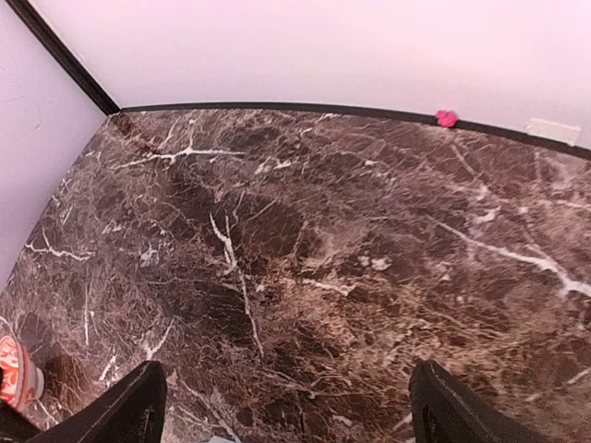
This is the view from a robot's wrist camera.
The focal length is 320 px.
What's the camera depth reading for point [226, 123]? about 42.7 cm
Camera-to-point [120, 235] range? about 39.0 cm
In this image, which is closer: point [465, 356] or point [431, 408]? point [431, 408]
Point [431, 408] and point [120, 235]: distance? about 41.5 cm
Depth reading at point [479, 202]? about 25.0 cm
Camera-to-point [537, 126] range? about 26.5 cm
